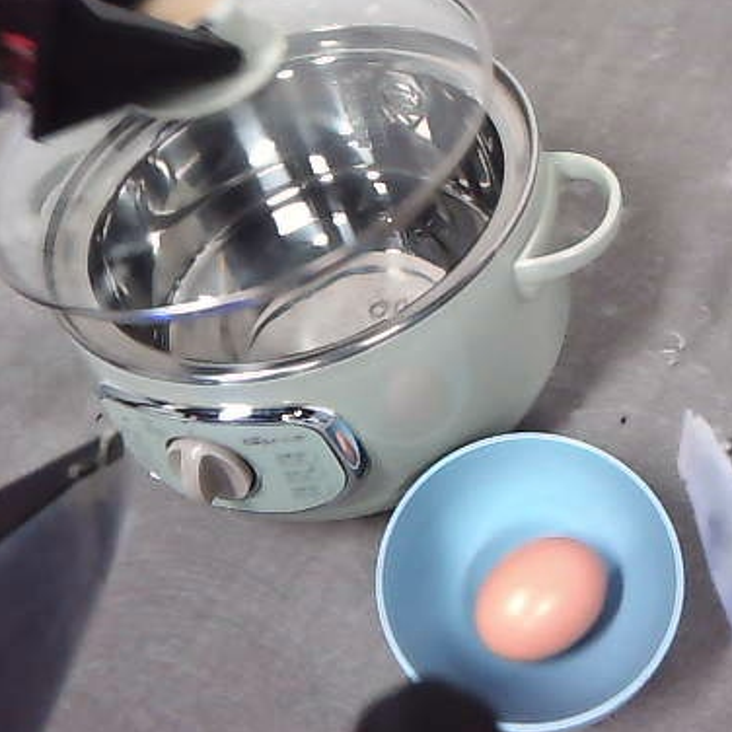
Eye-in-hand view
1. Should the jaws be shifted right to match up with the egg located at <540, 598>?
yep
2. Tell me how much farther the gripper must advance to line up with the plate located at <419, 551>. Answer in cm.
19.8
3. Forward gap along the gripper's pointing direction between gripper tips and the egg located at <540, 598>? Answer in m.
0.169
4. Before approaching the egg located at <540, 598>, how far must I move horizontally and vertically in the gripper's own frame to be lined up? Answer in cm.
right: 5.1 / down: 17.3
